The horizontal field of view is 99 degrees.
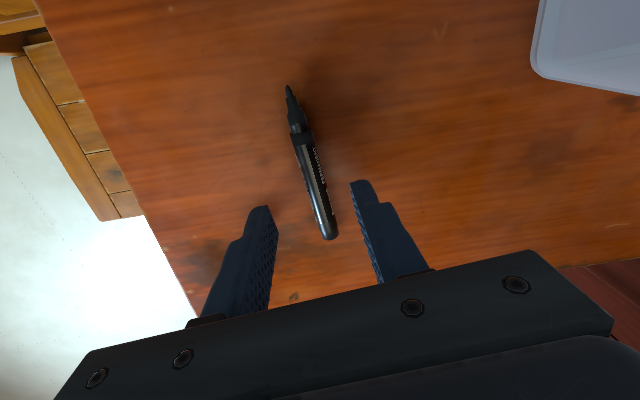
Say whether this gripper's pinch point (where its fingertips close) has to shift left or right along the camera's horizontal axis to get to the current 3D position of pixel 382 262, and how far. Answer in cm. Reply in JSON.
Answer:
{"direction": "right", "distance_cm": 2.4}

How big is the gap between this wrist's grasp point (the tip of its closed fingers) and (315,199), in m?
0.057

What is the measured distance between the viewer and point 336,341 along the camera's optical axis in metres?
0.054

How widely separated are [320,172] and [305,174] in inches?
0.44

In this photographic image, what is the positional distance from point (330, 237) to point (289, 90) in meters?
0.116

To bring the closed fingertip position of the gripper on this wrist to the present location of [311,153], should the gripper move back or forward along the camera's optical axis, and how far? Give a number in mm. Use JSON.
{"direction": "forward", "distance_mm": 41}

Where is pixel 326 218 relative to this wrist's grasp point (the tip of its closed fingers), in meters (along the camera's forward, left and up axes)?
(0.065, -0.009, -0.010)

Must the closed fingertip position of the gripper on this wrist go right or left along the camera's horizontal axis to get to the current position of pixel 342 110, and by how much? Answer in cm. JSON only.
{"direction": "right", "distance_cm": 2.0}

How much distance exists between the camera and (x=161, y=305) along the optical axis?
132.7 cm

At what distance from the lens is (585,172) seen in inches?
8.96

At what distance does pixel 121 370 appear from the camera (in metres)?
0.062

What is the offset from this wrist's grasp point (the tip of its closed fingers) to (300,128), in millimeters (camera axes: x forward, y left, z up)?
(33, 9, 53)

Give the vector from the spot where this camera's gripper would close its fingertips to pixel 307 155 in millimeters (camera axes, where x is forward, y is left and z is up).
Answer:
(40, 5, 36)

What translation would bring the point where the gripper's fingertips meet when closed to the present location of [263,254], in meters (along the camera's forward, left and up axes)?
(-0.030, 0.021, -0.019)

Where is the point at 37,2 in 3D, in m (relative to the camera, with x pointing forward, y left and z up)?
(0.160, 0.164, 0.114)

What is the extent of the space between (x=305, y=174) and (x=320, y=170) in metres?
0.011

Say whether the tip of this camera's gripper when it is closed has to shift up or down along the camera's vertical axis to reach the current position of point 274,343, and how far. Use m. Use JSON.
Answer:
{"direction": "down", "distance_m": 0.025}

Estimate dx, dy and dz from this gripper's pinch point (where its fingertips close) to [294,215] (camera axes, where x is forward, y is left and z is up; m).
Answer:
(0.080, 0.018, -0.008)

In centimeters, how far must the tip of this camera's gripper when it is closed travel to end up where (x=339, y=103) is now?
8.5

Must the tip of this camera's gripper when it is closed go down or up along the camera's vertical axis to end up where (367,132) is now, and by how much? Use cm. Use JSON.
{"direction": "up", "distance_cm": 5.5}
